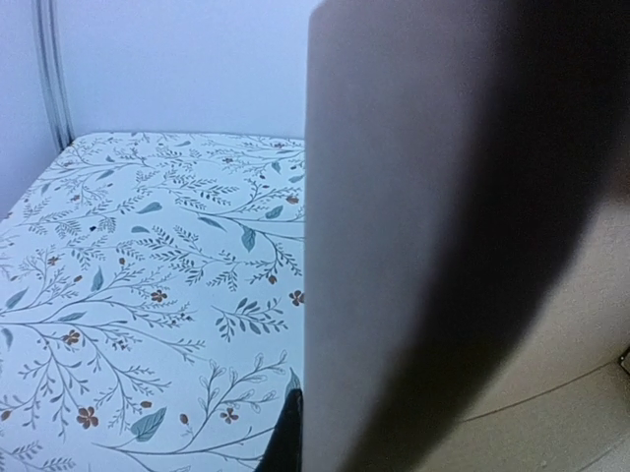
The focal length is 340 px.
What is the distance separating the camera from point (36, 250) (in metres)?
0.288

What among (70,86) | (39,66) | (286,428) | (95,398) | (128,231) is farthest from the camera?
(70,86)

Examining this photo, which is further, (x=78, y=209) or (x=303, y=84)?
(x=303, y=84)

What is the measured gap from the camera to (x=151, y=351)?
23.7cm

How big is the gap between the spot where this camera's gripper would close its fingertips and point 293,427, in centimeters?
2.3

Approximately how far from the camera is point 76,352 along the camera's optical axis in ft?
0.719

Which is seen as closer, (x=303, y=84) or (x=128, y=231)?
(x=128, y=231)

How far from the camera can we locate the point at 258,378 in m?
0.237

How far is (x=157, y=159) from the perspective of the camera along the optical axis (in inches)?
17.68

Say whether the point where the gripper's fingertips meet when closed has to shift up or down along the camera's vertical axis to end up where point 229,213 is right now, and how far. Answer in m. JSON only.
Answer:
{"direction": "up", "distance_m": 0.073}

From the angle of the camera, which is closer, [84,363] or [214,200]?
[84,363]

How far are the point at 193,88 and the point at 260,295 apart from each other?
1.211 feet

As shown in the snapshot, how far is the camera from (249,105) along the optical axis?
509 mm

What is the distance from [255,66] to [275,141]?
0.127 metres

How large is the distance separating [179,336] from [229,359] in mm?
47

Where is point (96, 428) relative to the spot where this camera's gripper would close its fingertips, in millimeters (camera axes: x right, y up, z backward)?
(-155, -89, -86)

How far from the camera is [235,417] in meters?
0.210

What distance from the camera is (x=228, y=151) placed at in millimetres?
486

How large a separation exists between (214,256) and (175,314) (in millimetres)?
77

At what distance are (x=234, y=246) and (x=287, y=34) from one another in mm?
324

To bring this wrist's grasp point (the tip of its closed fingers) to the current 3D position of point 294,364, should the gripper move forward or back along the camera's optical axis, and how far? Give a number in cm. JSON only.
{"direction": "forward", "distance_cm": 15.8}

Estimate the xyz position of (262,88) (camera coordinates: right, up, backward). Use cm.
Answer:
(-7.8, 22.5, -49.1)

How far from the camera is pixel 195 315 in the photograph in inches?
10.67

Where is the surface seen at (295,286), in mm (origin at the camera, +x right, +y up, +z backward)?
(-15, -52, -311)

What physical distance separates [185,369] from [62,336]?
0.392 feet

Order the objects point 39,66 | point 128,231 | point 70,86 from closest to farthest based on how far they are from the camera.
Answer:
point 128,231 < point 39,66 < point 70,86

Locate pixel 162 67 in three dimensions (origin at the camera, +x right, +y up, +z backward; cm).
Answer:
(-23.5, 25.9, -45.2)
